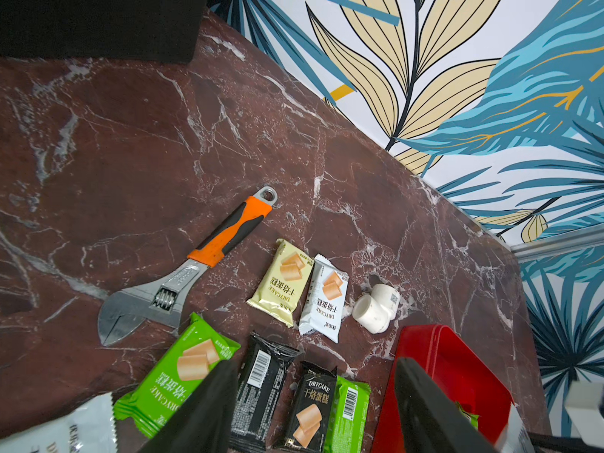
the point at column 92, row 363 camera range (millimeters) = 196
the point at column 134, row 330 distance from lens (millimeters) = 213
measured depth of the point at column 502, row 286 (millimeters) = 571
